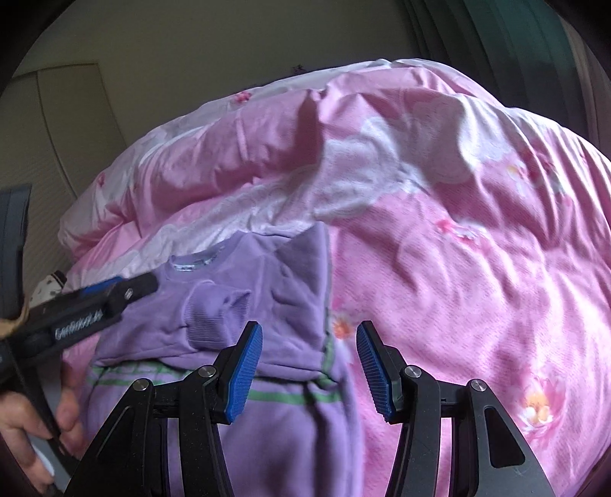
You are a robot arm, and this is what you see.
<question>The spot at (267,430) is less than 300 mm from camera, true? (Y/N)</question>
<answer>Y.</answer>
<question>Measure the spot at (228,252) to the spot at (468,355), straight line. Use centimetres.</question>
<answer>~29.7 cm</answer>
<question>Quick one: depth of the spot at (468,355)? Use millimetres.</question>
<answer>Depth: 147 mm.</answer>
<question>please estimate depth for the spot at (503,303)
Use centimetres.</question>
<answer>Approximately 16.3 cm.</answer>
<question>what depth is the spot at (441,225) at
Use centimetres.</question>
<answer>Depth: 22.5 cm.</answer>
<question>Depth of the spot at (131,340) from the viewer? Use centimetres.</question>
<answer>Looks like 20.7 cm.</answer>
